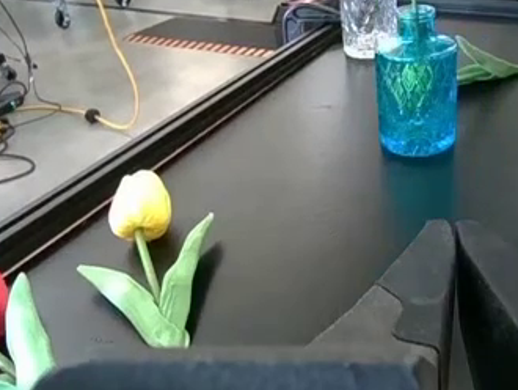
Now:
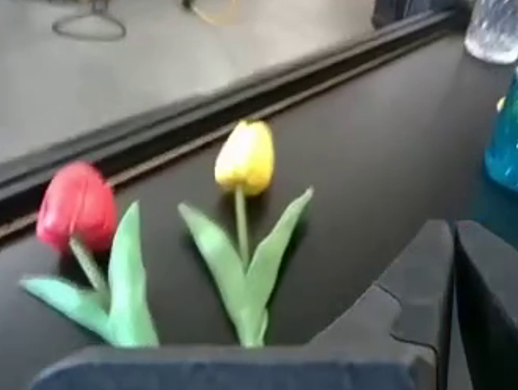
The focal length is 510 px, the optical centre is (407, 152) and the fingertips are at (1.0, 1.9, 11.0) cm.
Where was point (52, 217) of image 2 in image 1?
out of view
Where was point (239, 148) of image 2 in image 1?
[128, 198]
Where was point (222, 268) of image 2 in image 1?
[132, 307]
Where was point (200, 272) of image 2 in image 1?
[115, 320]
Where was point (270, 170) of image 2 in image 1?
[168, 210]
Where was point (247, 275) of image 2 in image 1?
[159, 306]
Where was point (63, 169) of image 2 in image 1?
out of view
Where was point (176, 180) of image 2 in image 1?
[75, 251]
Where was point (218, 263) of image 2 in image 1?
[128, 304]
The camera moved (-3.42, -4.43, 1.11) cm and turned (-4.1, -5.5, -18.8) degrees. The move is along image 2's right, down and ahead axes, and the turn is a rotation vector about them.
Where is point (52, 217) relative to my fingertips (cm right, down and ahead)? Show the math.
Same point in image 1: out of view, so can't triangulate
Depth by eye ≈ 24.5 cm
Right of the camera ≈ -17.3 cm
Down from the camera ≈ 3.2 cm
Offset = (right, down, depth) - fingertips = (-17.3, 3.2, 24.5) - (1.0, 1.9, 11.0) = (-18.3, 1.3, 13.5) cm
Between the fingers? no
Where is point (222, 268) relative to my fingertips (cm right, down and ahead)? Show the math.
Same point in image 1: (132, 307)
Lens distortion: small
With the camera's turn undone = (132, 307) rotated by (4.1, 5.5, 18.8) degrees = (168, 179)
Disparity in y = 179 - 268 = -89 px
Pixels from centre = 179 - 152 = 27 px
Depth = (focal length * move down - pixels from centre * move ahead) / disparity = (510 * (-4.43) - 27 * 1.11) / (-89) = (-2259.3 - 29.97) / (-89) = -2289.27 / (-89) = 25.7 cm
Right of the camera = (x - centre x) * depth / focal length = (222 - 407) * 25.7 / 510 = -9.3 cm
Down from the camera = (y - centre y) * depth / focal length = (268 - 152) * 25.7 / 510 = 5.8 cm
Offset = (right, down, depth) - fingertips = (-9.3, 5.8, 25.7) - (1.0, 1.9, 11.0) = (-10.3, 3.9, 14.7) cm
Between the fingers? no
